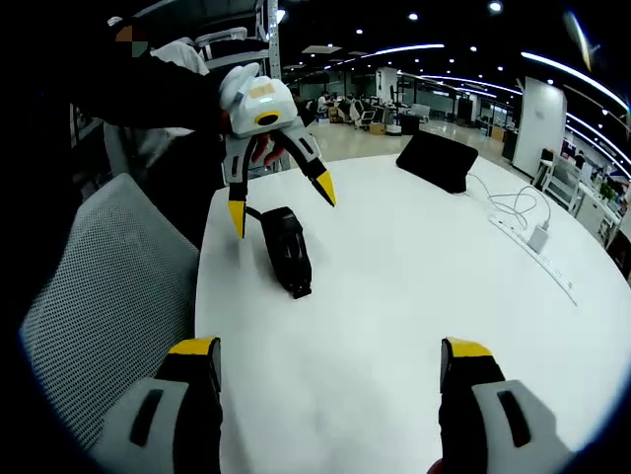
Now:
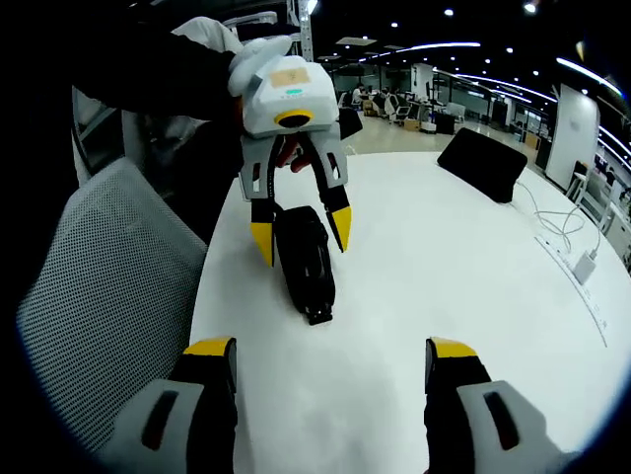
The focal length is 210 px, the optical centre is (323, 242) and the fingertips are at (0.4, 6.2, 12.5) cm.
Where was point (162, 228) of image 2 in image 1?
[160, 238]
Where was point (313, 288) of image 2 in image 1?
[294, 268]
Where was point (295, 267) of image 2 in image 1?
[278, 250]
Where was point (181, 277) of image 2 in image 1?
[177, 281]
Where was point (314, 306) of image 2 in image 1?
[296, 283]
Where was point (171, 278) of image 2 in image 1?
[167, 282]
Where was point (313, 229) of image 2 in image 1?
[290, 222]
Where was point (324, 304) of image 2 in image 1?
[304, 280]
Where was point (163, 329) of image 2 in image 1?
[160, 330]
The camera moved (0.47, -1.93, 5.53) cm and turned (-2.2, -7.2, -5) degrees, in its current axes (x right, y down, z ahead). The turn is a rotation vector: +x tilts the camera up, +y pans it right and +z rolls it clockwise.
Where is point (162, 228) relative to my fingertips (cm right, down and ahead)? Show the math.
Same point in image 1: (160, 238)
Lens distortion: too large to triangulate
Estimated depth: about 23.3 cm
Right of the camera: about -22.9 cm
Down from the camera: about -2.0 cm
Offset = (right, down, depth) - fingertips = (-22.9, -2.0, 23.3) - (0.4, 6.2, 12.5) = (-23.3, -8.2, 10.8) cm
Between the fingers? no
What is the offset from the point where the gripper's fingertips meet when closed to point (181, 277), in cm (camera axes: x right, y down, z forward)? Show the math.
Same point in image 1: (177, 281)
Lens distortion: too large to triangulate
Estimated depth: about 23.9 cm
Right of the camera: about -19.5 cm
Down from the camera: about 4.9 cm
Offset = (right, down, depth) - fingertips = (-19.5, 4.9, 23.9) - (0.4, 6.2, 12.5) = (-19.9, -1.3, 11.4) cm
Between the fingers? no
